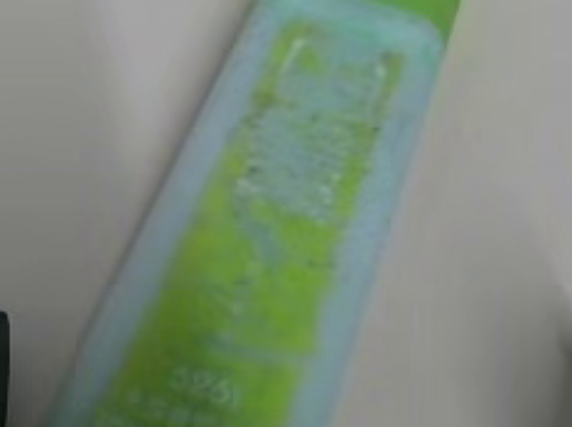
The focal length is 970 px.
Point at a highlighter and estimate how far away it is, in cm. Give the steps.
Location: (268, 280)
Edges: (162, 186), (377, 265)
Size in pixels = √((377 − 162)² + (265 − 186)²) = 229 px
Real size ≈ 2.5 cm
Depth = focal length × real size / size in pixels = 970 × 2.5 / 229 = 10.6 cm
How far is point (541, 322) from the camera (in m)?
0.12
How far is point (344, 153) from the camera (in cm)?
10.9
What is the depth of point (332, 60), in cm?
11.7
